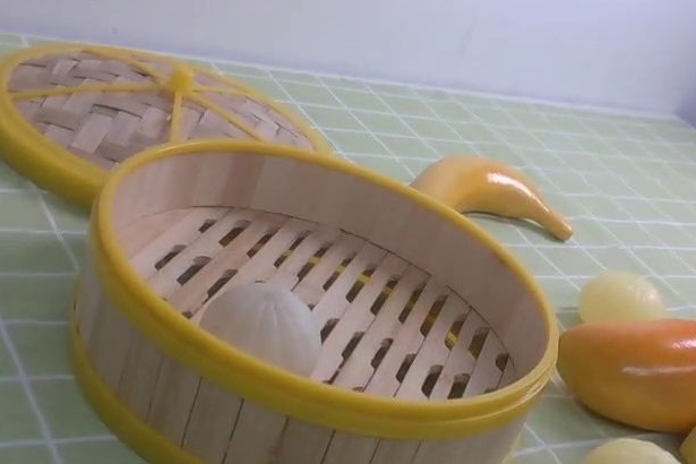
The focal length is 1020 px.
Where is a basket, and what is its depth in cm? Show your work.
Location: (362, 449)
Endpoints: (90, 251), (519, 429)
Apparent size = √((519 − 90)² + (429 − 251)²) = 464 px
Actual size ≈ 18.8 cm
Distance from the camera = focal length × actual size ÷ apparent size = 1020 × 18.8 ÷ 464 = 41.3 cm
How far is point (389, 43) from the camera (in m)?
0.93
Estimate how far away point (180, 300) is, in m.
0.45
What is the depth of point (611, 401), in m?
0.53
